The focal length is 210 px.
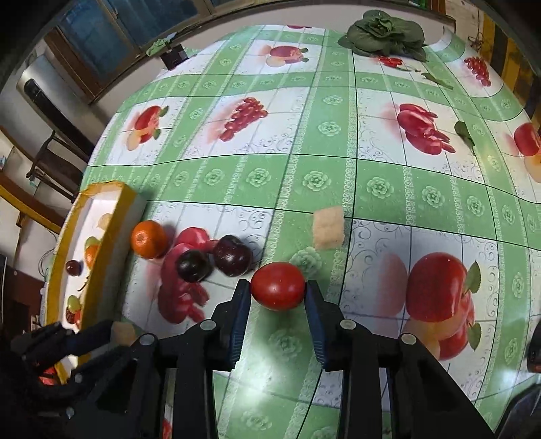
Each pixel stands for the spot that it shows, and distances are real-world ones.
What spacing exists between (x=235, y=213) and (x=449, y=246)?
0.584 feet

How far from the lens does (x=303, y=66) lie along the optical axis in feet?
0.863

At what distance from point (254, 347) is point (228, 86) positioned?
35.7 cm

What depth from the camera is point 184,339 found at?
6.7cm

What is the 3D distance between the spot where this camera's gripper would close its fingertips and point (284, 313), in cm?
1.9

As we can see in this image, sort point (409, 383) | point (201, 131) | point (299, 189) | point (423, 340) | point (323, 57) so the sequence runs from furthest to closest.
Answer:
1. point (323, 57)
2. point (201, 131)
3. point (299, 189)
4. point (423, 340)
5. point (409, 383)

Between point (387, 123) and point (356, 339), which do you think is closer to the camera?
point (356, 339)

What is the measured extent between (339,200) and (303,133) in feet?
0.283

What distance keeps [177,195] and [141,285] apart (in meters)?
0.102

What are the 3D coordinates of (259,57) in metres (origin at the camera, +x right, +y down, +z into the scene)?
(-0.030, -0.323, 0.284)

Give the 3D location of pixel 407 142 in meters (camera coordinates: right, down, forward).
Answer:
(0.128, -0.088, 0.159)

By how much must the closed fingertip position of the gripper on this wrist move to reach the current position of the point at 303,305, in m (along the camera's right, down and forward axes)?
(0.017, 0.012, 0.003)

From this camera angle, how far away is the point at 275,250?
15.3 cm

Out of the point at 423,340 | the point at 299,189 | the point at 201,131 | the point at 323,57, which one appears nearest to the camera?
the point at 423,340

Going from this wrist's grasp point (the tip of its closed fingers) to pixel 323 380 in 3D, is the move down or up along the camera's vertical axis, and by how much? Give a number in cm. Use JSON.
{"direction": "down", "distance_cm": 6.0}

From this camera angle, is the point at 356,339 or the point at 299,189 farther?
the point at 299,189

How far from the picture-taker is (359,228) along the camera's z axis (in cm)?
14.3

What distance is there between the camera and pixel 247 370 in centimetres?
12.2

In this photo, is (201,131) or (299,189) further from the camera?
(201,131)

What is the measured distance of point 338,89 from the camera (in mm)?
213

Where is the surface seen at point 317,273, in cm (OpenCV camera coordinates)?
(2.8, 2.8, 13.8)

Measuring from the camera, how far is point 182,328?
0.146 metres

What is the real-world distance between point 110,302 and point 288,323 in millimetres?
193

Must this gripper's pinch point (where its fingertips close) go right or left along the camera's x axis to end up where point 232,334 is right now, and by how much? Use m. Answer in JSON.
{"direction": "left", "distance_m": 0.018}

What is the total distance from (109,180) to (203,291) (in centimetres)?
28.4

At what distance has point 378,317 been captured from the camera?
116 mm

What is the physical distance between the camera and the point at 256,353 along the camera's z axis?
126 mm
